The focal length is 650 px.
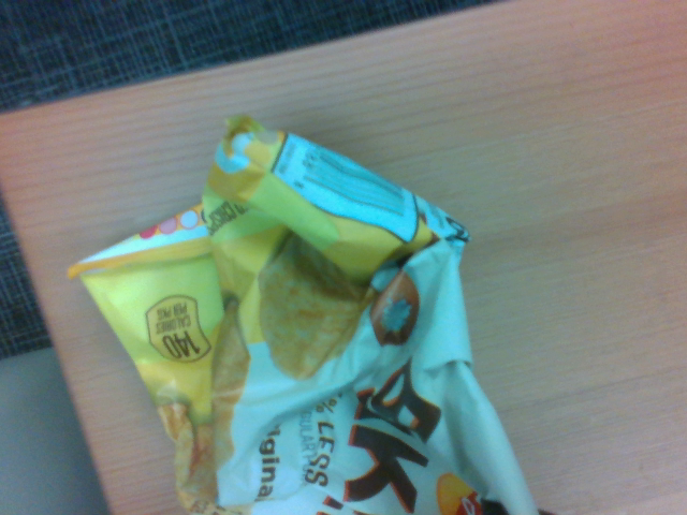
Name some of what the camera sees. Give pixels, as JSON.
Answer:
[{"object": "chip bag", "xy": [311, 354]}]

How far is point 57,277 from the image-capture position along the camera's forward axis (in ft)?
0.62

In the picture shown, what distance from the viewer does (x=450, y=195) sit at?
0.650 ft

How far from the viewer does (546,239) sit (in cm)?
20.1
